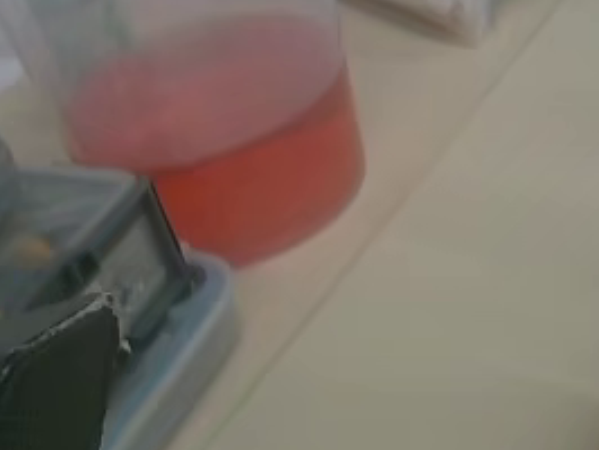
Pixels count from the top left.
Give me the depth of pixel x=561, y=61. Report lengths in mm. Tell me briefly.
The range from the camera to pixel x=561, y=61 is 562 mm.
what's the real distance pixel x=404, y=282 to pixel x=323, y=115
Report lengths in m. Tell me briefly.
The vector from pixel x=404, y=282 to pixel x=323, y=115 has a length of 0.10 m.
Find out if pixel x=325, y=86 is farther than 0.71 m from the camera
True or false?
False.
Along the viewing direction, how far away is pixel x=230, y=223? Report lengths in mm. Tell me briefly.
Looking through the camera, pixel x=230, y=223 is about 451 mm away.
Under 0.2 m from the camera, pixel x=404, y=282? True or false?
False.
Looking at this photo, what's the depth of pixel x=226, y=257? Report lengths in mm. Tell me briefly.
Along the camera's viewing axis, pixel x=226, y=257 is 463 mm out.
